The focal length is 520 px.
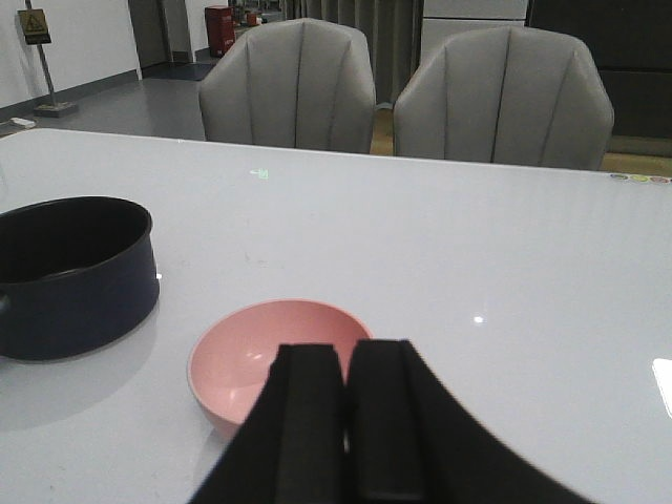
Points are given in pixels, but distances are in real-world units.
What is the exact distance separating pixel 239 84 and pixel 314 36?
0.231m

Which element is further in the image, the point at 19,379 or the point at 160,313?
the point at 160,313

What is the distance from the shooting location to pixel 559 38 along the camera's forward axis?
1.167 metres

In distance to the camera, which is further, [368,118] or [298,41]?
[298,41]

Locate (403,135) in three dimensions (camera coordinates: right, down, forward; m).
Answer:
(0.164, -0.241, 1.206)

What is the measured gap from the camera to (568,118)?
1129mm

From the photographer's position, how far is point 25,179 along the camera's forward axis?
83.5 centimetres

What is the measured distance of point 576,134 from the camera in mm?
1115

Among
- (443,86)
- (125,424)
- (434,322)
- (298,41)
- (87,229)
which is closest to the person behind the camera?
(125,424)

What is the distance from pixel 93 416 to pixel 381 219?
1.359 feet

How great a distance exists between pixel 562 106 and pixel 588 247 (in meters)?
0.639

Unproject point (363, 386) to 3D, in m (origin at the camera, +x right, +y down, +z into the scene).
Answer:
(0.006, 0.029, 0.103)

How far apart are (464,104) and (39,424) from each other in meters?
1.099

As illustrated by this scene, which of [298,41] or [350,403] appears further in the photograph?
[298,41]

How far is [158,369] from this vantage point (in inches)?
17.33

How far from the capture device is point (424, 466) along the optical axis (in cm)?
8.5

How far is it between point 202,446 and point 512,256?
398 millimetres

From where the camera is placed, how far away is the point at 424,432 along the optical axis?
8.8 centimetres

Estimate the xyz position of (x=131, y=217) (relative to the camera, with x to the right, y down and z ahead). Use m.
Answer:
(-0.207, -0.022, 0.535)

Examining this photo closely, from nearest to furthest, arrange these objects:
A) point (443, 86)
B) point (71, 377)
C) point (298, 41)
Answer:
point (71, 377)
point (443, 86)
point (298, 41)

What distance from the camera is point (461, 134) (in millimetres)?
1253

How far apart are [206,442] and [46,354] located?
17.5 cm

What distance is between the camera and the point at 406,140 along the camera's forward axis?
47.63 inches
